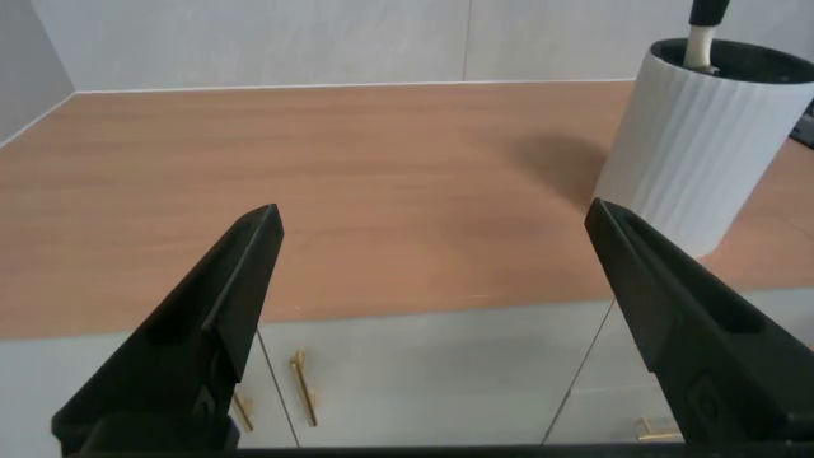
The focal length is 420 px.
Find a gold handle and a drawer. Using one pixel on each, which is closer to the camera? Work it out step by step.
Gold handle: pixel (298, 360), depth ≈ 45.3 cm
Drawer: pixel (436, 379), depth ≈ 53.5 cm
Comparison: 45.3 < 53.5
Closer: gold handle
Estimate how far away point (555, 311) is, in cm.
45.0
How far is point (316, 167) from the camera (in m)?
0.601
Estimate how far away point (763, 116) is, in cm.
36.6
